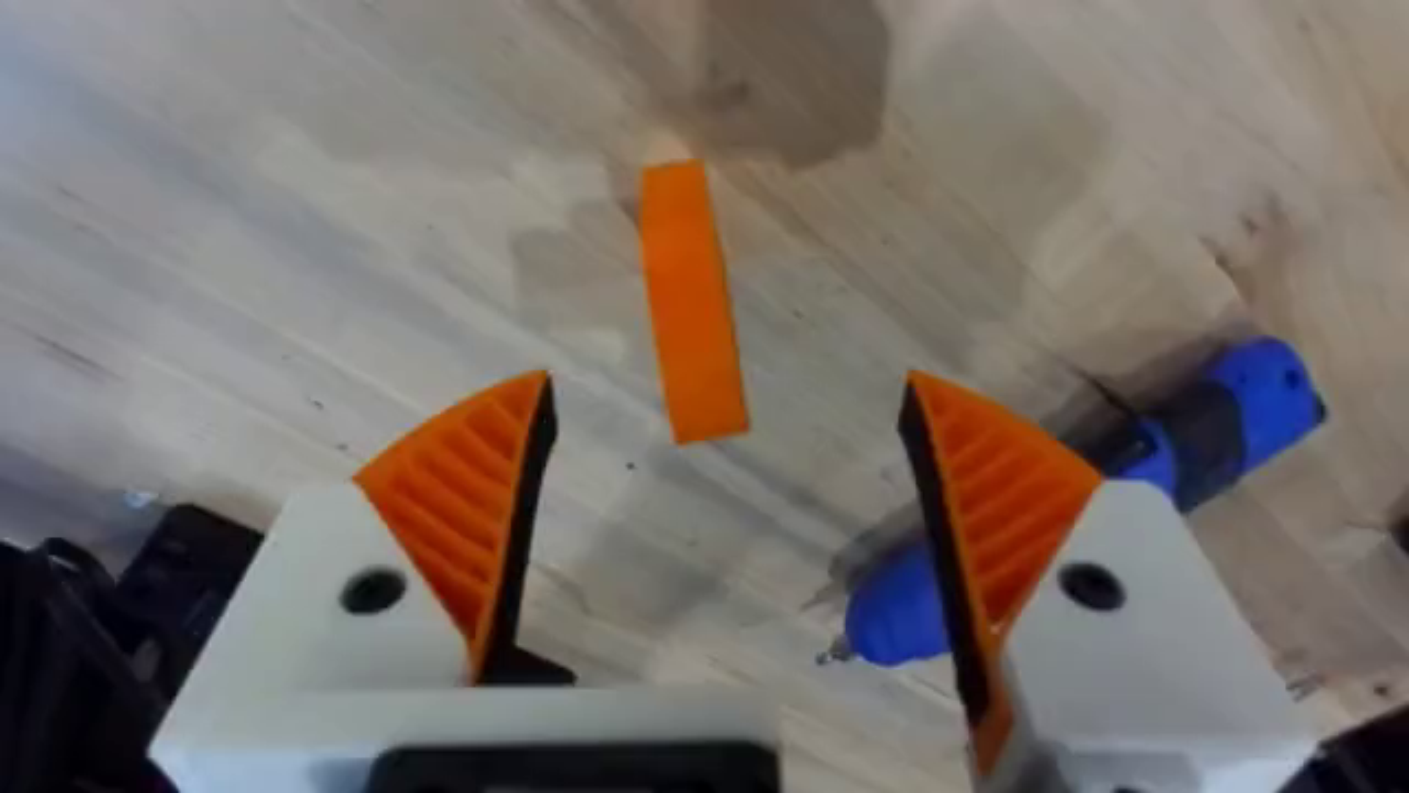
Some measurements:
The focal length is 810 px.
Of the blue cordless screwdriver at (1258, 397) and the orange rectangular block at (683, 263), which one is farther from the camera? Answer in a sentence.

It would be the blue cordless screwdriver.

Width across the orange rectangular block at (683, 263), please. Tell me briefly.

Close to 0.8 inches.

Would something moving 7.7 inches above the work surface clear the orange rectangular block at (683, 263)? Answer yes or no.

yes

